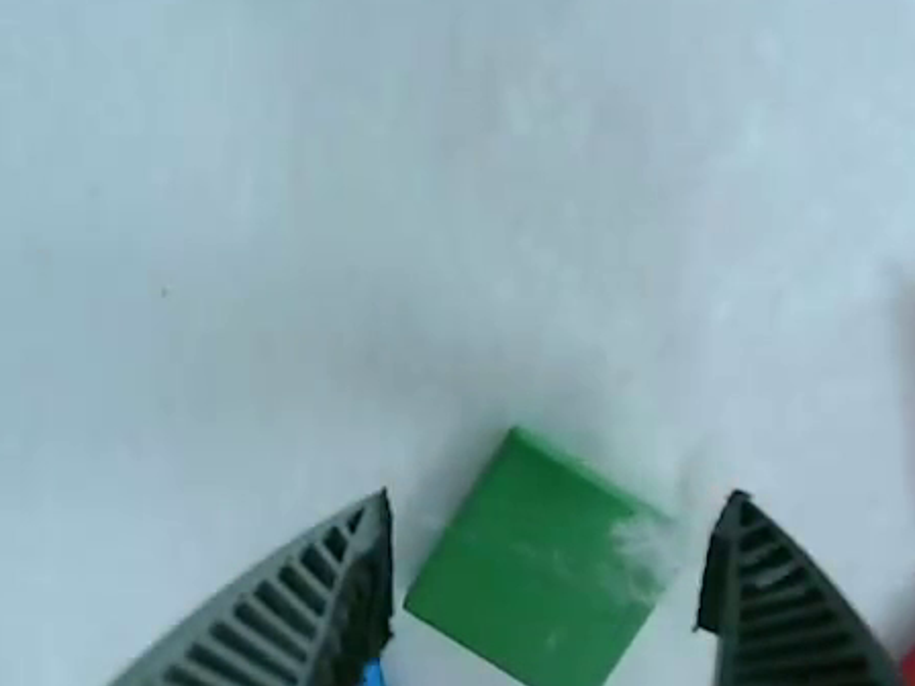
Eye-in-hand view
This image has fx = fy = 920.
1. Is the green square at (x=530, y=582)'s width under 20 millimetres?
No
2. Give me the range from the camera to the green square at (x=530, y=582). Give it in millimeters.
Approximately 151 millimetres.
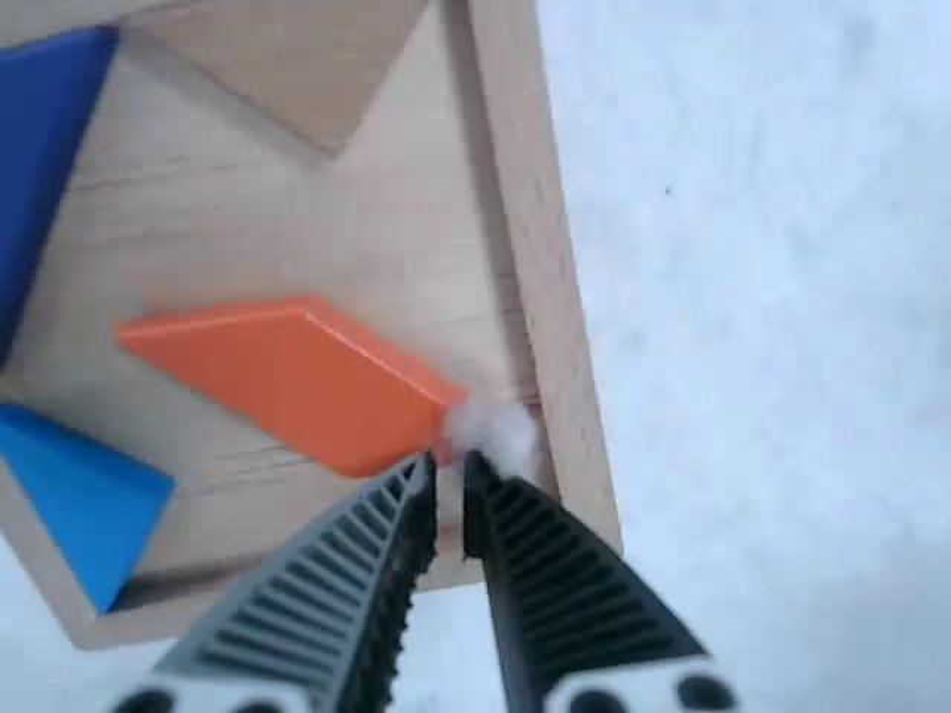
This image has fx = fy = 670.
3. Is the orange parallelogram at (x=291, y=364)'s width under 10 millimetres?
No
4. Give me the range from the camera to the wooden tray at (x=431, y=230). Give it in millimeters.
Approximately 119 millimetres.
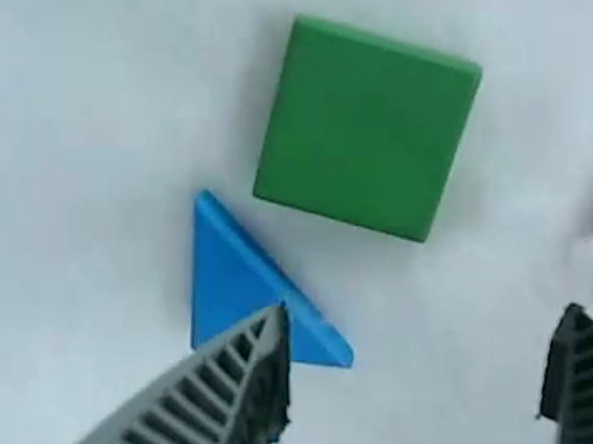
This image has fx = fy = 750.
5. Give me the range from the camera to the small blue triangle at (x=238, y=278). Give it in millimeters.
Approximately 153 millimetres.
